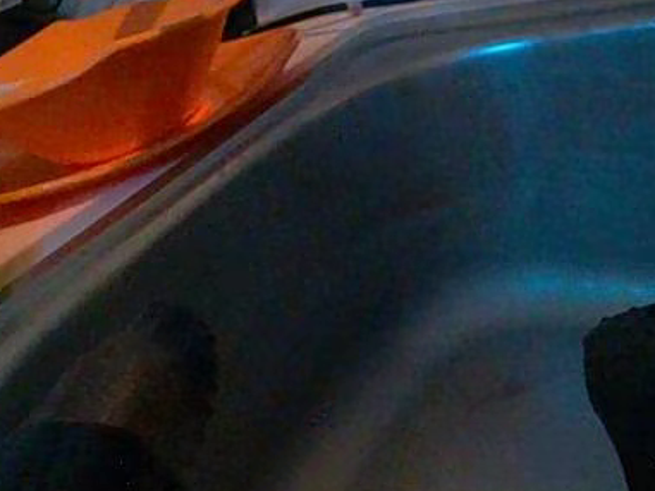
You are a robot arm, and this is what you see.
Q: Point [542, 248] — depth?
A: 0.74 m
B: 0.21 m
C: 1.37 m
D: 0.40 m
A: D
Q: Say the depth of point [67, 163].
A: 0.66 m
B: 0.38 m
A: B
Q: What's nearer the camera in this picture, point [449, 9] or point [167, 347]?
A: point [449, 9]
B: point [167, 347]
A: B
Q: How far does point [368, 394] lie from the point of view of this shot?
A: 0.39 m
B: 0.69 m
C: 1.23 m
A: A
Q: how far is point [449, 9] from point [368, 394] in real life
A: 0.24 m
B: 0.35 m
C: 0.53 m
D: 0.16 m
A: A
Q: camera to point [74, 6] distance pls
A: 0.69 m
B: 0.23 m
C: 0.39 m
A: A
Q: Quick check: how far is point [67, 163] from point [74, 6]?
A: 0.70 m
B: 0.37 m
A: B
